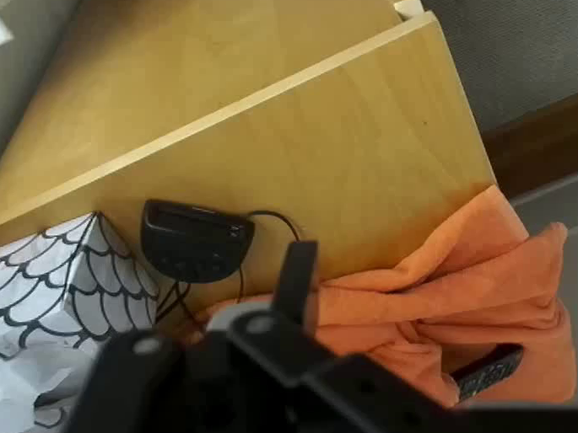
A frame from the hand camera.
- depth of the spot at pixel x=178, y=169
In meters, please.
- About 0.569 m
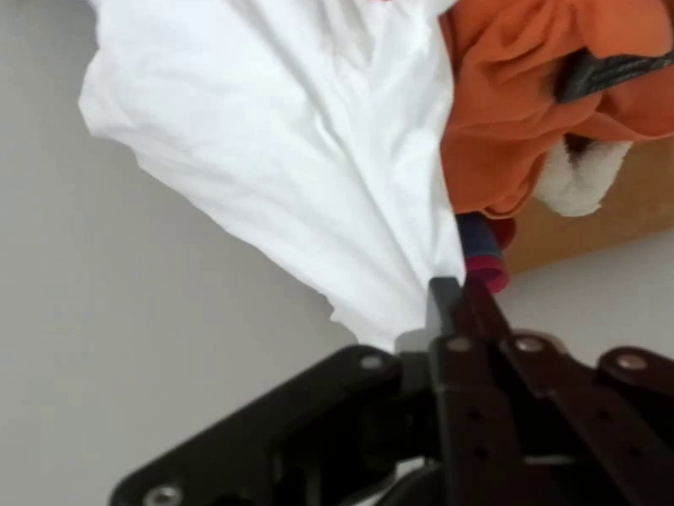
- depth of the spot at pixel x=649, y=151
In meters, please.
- About 0.725 m
